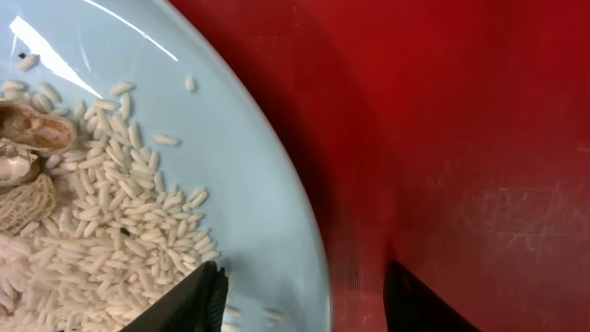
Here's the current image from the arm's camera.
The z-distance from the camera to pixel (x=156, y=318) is 6.4 centimetres.
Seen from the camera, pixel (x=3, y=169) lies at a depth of 8.8 centimetres.
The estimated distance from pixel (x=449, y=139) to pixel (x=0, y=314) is 13.6 centimetres.
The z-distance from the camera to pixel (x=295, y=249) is 8.8 centimetres.
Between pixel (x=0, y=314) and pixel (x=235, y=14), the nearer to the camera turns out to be pixel (x=235, y=14).
